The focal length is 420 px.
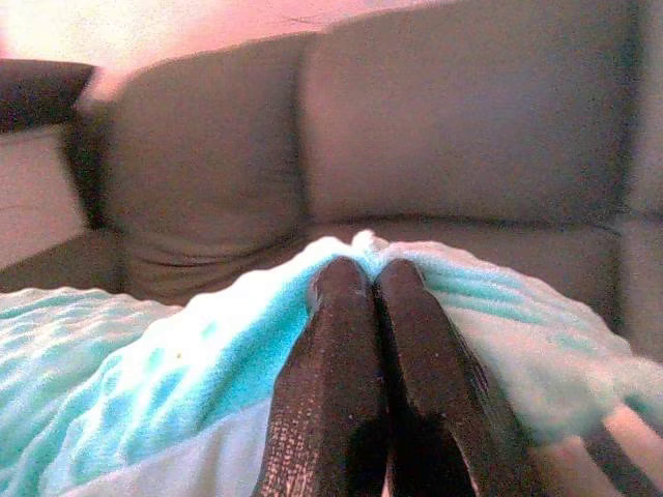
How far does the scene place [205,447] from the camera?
9.4cm

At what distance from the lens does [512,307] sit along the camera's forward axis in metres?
0.109

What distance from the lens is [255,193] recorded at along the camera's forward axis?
0.833 m

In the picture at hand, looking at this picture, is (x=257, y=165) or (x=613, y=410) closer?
(x=613, y=410)

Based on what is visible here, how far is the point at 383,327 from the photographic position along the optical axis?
0.076 m

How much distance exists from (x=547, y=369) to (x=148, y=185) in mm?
940

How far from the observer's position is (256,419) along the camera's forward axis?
0.312 ft

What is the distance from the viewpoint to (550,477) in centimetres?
6.2

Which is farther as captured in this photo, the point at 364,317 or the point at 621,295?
the point at 621,295

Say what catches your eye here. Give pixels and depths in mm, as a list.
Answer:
- dark armrest (41, 87): 924 mm

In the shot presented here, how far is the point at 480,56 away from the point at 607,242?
0.312 metres

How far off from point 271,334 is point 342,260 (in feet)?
0.082

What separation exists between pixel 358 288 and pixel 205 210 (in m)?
0.819

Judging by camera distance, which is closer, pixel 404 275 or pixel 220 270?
pixel 404 275

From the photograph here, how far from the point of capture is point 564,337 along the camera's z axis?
91 mm

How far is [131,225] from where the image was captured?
961 millimetres

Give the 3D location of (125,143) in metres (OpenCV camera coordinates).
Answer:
(-0.449, -0.225, 0.921)

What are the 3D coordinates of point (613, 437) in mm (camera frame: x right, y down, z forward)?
(43, 29, 64)
